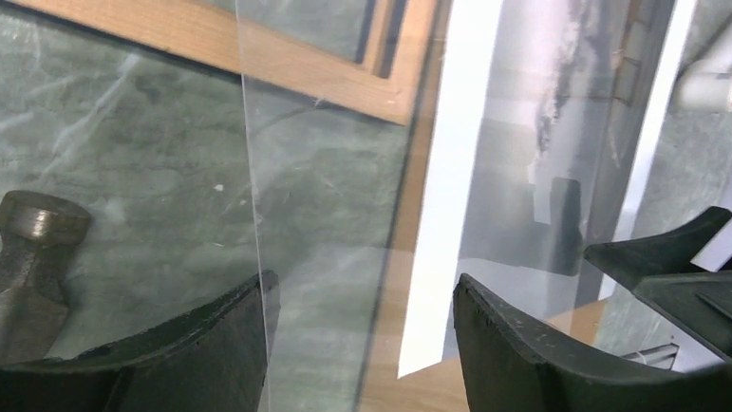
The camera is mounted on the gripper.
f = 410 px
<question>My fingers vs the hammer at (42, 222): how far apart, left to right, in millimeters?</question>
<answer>left 85</answer>
